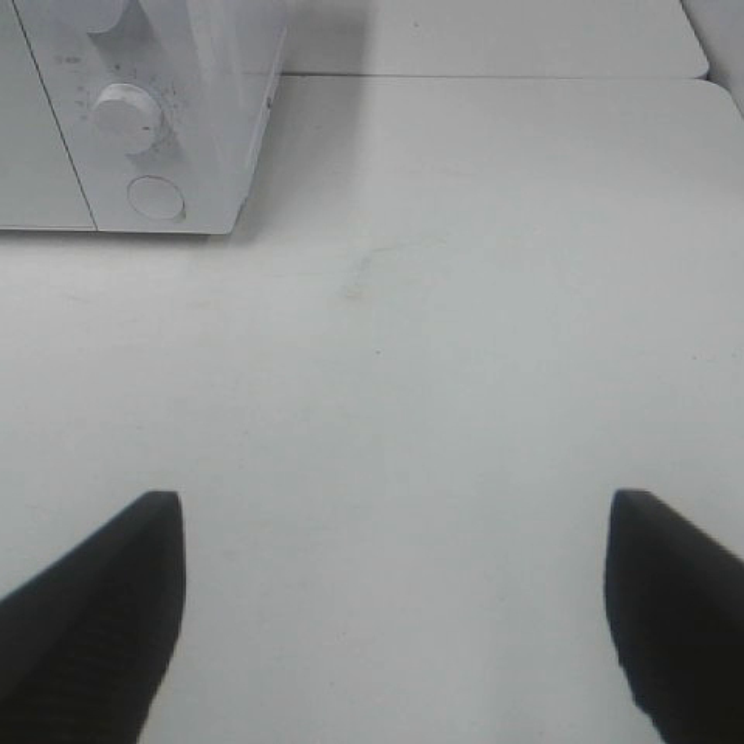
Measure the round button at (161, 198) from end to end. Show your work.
Physical size ≈ 3.5 cm
Edge pixels: (129, 198), (183, 198)
Size in pixels = 183 - 129 = 54 px
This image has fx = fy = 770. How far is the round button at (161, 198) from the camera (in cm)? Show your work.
Distance = focal length · physical size / size in pixels = 770 · 3.5 / 54 = 49.9 cm
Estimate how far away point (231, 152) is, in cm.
51.1
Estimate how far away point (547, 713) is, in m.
0.340
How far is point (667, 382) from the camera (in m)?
0.464
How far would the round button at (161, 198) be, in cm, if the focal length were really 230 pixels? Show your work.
Distance = focal length · physical size / size in pixels = 230 · 3.5 / 54 = 14.9 cm
